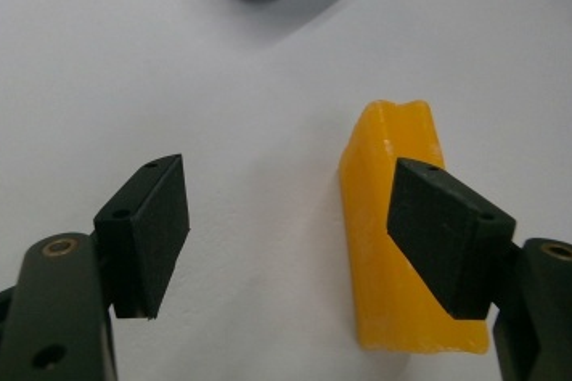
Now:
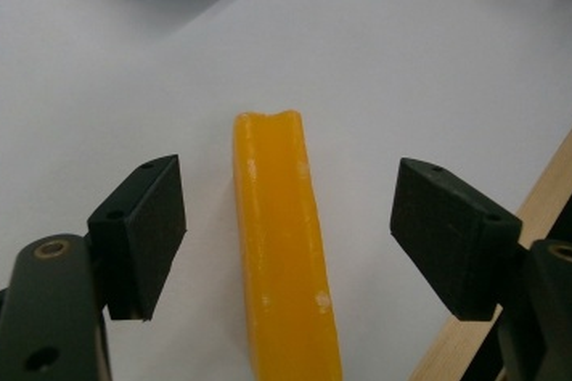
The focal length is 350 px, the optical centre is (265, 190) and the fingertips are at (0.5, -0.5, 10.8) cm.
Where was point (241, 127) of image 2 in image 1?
[375, 113]
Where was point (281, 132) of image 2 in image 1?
[412, 118]
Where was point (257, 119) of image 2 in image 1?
[389, 107]
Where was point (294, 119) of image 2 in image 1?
[423, 108]
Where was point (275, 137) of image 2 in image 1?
[406, 122]
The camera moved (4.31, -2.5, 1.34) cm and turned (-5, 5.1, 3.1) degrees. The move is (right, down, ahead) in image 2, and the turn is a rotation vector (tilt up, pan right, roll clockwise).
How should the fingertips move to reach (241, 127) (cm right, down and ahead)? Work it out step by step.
Same point in image 1: (375, 113)
Lens distortion: small
Without the rotation = (375, 113) rotated by (5, -5.1, -3.1) degrees = (339, 77)
Shift in x = 339 − 241 = 98 px
Pixels from centre = 339 − 265 = 74 px
Depth = (focal length × move right − pixels from centre × move ahead) ÷ shift = (350 × 4.31 − 74 × 1.34) ÷ 98 = (1508.5 − 99.16) ÷ 98 = 1409.34 ÷ 98 = 14.4 cm
Right of the camera = (x − centre x) × depth ÷ focal length = (241 − 265) × 14.4 ÷ 350 = -1.0 cm
Down from the camera = (y − centre y) × depth ÷ focal length = (127 − 190) × 14.4 ÷ 350 = -2.6 cm
From the fingertips = (right, down, depth) − fingertips = (-1.0, -2.6, 14.4) − (0.5, -0.5, 10.8) = (-1.5, -2.1, 3.6) cm
Would closing now pinch that exact spot? no
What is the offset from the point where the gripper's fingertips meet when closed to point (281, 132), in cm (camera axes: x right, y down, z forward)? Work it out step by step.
Same point in image 1: (412, 118)
Lens distortion: small
Without the rotation = (412, 118) rotated by (5, -5.1, -3.1) degrees = (375, 81)
Shift in x = 375 − 281 = 94 px
Pixels from centre = 375 − 265 = 110 px
Depth = (focal length × move right − pixels from centre × move ahead) ÷ shift = (350 × 4.31 − 110 × 1.34) ÷ 94 = (1508.5 − 147.4) ÷ 94 = 1361.1 ÷ 94 = 14.5 cm
Right of the camera = (x − centre x) × depth ÷ focal length = (281 − 265) × 14.5 ÷ 350 = 0.7 cm
Down from the camera = (y − centre y) × depth ÷ focal length = (132 − 190) × 14.5 ÷ 350 = -2.4 cm
From the fingertips = (right, down, depth) − fingertips = (0.7, -2.4, 14.5) − (0.5, -0.5, 10.8) = (0.2, -1.9, 3.7) cm
Would closing now pinch that exact spot? no
